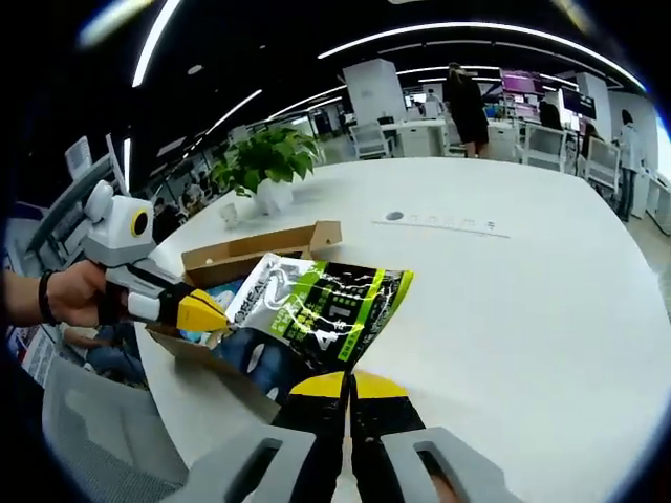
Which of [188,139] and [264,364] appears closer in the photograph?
[264,364]

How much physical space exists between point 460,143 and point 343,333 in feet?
10.214

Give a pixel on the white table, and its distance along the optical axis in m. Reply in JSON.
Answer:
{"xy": [503, 283], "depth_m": 0.257}

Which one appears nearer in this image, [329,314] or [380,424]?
[380,424]

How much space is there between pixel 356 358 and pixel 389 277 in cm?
6.0

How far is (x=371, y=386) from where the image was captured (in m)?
0.090

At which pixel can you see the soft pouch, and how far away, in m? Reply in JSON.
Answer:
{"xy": [315, 314], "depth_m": 0.157}

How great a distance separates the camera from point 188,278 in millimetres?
367

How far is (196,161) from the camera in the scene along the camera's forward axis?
456.5 cm

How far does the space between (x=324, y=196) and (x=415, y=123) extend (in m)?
2.927

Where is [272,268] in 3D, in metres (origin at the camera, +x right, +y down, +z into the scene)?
(-0.070, -0.001, 0.204)

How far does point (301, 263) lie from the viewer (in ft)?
0.647

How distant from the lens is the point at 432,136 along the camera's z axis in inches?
98.90

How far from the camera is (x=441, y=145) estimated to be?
2.702 metres

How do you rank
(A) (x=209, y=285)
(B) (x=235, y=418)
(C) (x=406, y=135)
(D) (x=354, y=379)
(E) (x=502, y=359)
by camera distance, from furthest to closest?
1. (C) (x=406, y=135)
2. (A) (x=209, y=285)
3. (B) (x=235, y=418)
4. (E) (x=502, y=359)
5. (D) (x=354, y=379)

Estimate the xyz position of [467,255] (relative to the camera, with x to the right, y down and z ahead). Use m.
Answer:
(0.197, -0.024, 0.323)

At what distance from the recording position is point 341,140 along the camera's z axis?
4.729 m

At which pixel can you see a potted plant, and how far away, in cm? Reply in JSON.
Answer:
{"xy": [264, 168], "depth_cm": 59.5}

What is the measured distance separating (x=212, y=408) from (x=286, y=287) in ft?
0.719

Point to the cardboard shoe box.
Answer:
(247, 252)

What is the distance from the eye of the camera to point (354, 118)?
15.528ft
